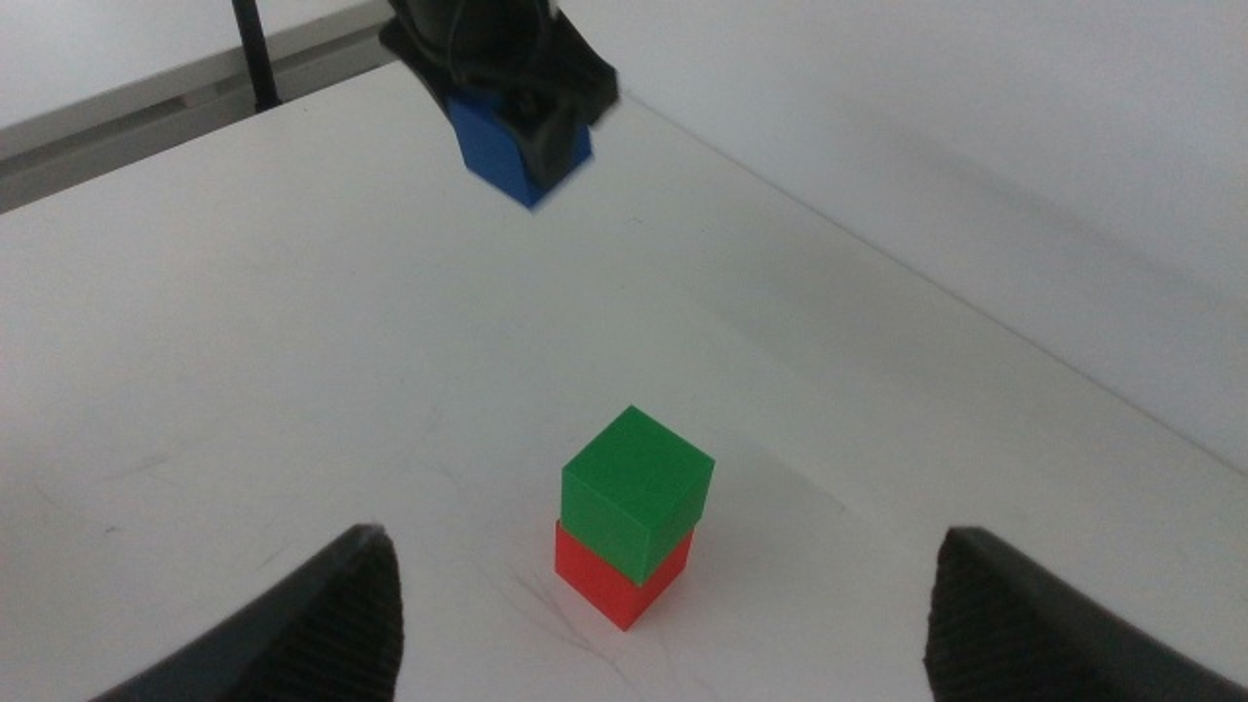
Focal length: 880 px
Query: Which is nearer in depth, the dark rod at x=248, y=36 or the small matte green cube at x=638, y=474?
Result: The small matte green cube, by the look of it.
